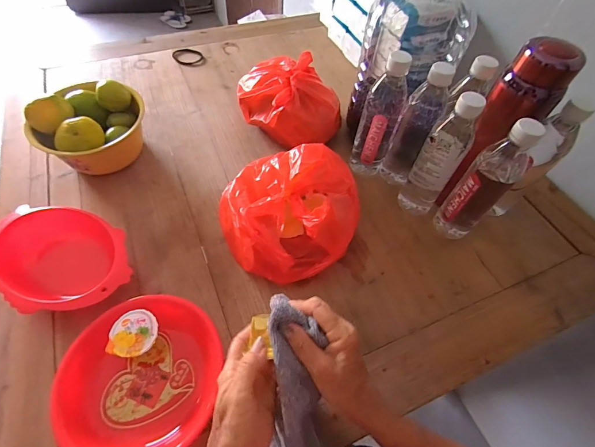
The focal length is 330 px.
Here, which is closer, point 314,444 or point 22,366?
point 314,444

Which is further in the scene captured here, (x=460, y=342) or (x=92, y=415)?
(x=460, y=342)

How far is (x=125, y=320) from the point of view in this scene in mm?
422

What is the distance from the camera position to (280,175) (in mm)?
508

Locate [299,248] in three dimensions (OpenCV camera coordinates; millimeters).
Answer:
(2, 41, 531)

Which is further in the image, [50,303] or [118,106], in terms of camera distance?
[118,106]

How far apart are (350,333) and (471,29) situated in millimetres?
488

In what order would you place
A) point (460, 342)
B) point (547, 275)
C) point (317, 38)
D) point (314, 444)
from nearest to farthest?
point (314, 444) < point (460, 342) < point (547, 275) < point (317, 38)

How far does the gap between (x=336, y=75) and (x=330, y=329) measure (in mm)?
658

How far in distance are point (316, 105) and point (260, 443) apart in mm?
517

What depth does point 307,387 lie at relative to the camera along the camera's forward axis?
0.319 m

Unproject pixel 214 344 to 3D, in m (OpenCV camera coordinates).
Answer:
(-0.108, 0.156, 0.428)

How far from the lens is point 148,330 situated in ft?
1.372

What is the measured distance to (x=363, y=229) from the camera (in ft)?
1.841

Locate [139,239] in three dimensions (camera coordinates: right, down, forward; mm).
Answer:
(-258, 26, 531)

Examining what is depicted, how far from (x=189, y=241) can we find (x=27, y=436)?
303mm

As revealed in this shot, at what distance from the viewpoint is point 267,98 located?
0.611 metres

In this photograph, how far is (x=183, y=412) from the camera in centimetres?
39.8

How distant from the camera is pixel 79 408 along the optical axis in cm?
38.4

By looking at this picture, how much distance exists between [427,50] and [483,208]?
0.341 m

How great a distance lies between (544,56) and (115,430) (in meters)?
0.663

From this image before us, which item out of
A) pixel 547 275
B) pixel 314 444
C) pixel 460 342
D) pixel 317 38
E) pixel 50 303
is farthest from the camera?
pixel 317 38

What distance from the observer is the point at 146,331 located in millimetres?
418
